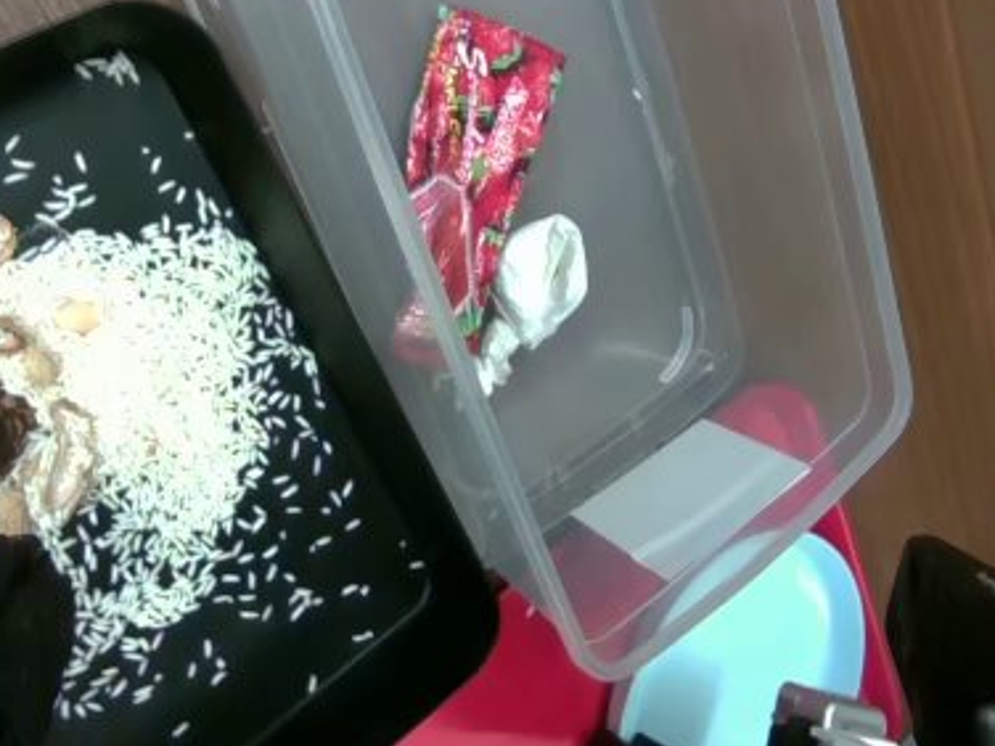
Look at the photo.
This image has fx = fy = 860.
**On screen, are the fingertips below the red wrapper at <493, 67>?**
Yes.

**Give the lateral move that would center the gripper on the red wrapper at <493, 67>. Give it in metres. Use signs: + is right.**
+0.005

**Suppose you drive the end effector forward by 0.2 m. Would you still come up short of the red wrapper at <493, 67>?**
Yes.

